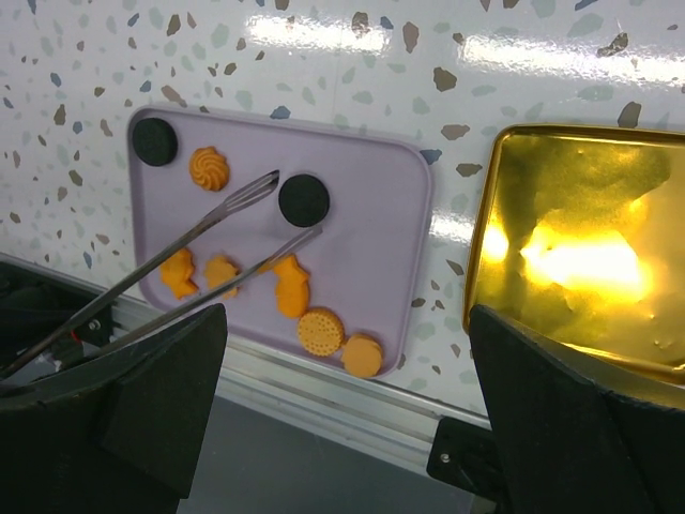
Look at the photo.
Q1. Suppose the robot wants the orange swirl dead centre in its view. Should it rotate the camera right or left?
A1. Left.

Q2. If the gripper needs to reach the orange swirl, does it go right or left from the camera's viewpoint?
A2. Left.

